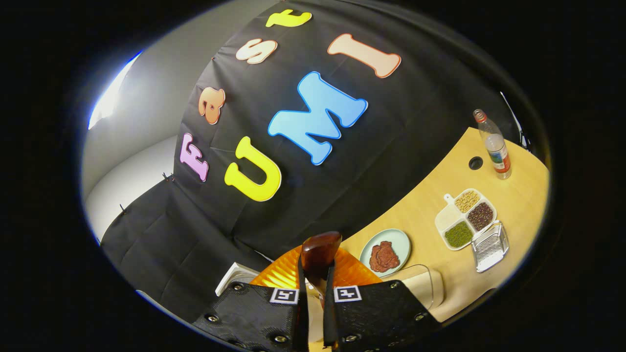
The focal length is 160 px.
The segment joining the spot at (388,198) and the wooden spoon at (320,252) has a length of 66.6 cm.
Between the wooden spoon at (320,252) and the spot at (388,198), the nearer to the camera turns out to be the wooden spoon at (320,252).
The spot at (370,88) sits 48.8 cm from the camera.
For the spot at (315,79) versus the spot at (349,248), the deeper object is the spot at (349,248).
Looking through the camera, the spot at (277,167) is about 70.3 cm away.
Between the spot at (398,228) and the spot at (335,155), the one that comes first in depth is the spot at (398,228).
